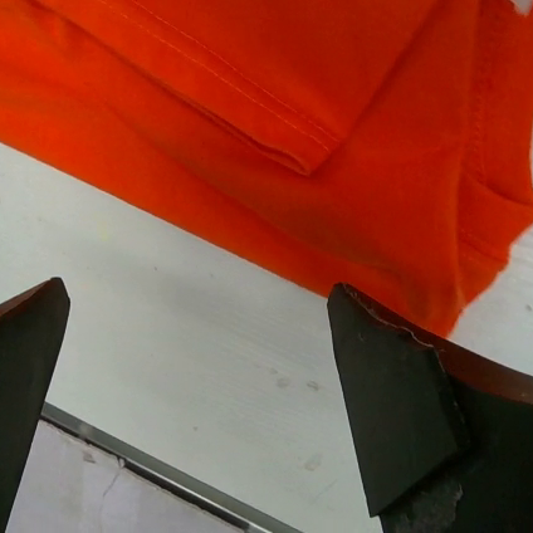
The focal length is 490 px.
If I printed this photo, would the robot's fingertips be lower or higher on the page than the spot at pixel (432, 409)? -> In the photo, the robot's fingertips appear higher than the spot at pixel (432, 409).
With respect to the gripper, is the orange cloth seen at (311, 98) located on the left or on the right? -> I'm going with right.
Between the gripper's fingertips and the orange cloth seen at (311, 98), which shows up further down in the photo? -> The gripper's fingertips are further down in the photo.
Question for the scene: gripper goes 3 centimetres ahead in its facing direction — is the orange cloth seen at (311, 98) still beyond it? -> Yes
